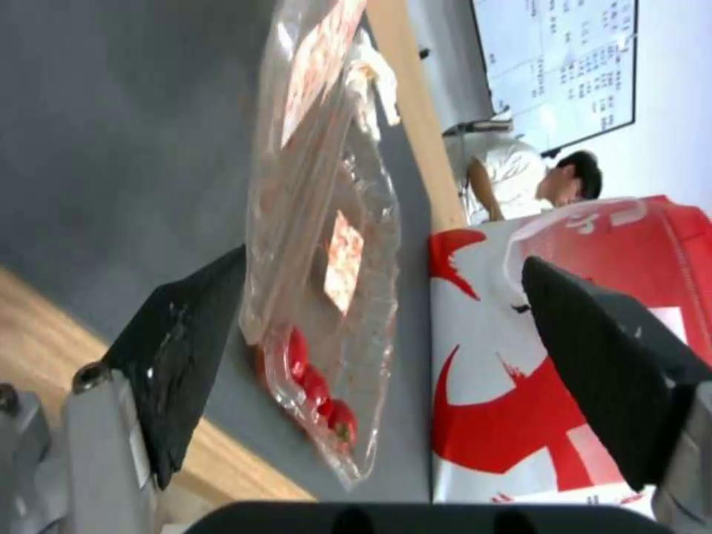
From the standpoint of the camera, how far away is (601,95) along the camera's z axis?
8.577ft

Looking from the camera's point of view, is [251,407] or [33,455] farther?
[251,407]

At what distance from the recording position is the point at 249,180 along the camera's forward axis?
7.66 inches

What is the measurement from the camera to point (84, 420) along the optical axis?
0.07 m

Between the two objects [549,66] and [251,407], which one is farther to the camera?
[549,66]

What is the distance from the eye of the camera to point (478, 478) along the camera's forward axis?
346 millimetres

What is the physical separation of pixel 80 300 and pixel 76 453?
6.9 centimetres

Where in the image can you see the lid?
[304,149]

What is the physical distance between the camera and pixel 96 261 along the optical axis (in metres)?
0.12

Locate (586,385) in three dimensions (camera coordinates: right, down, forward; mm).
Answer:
(61, 23, 95)

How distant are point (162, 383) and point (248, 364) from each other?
0.334ft

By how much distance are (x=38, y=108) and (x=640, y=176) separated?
3589 millimetres

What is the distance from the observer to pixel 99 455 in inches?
2.40

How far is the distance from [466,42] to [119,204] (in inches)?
122.30

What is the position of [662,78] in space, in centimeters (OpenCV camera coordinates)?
(209.0, -96.6, 242.0)

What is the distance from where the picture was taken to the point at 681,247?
0.946 ft

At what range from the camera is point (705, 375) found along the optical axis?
0.07 m

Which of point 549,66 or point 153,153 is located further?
point 549,66
